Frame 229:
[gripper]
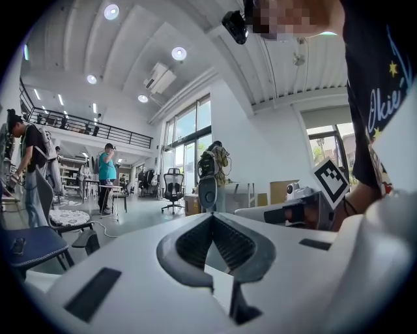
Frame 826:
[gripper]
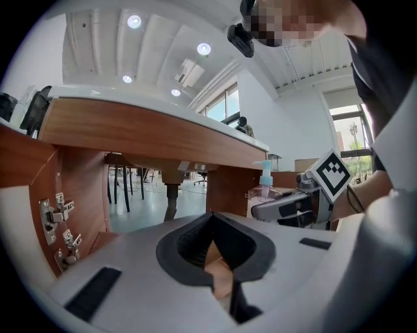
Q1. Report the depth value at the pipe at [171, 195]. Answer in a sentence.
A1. The pipe at [171, 195] sits about 0.31 m away.

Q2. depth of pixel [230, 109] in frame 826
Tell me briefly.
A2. Roughly 3.75 m from the viewpoint.

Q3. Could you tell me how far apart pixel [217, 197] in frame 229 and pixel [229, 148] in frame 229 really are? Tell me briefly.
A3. Just about 1.42 m.

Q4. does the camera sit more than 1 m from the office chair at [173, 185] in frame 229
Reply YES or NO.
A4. YES

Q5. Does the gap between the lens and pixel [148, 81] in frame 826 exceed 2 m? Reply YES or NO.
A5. YES

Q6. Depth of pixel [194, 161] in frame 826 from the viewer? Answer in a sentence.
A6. It's about 0.18 m away.

